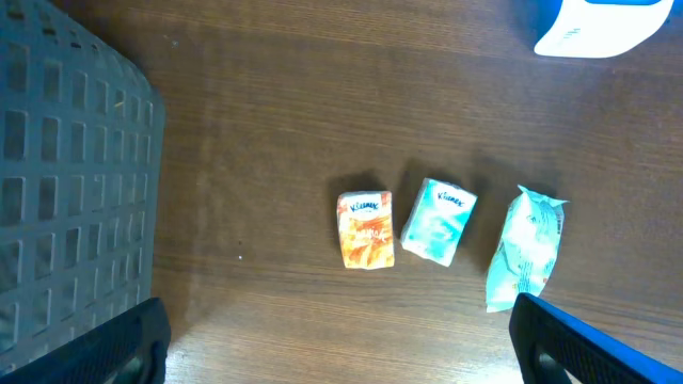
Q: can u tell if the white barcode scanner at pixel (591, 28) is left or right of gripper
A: right
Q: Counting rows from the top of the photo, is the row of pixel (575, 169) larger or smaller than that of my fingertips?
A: smaller
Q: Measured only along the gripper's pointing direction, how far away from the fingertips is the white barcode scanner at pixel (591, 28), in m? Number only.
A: 0.266
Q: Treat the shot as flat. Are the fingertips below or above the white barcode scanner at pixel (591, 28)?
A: below
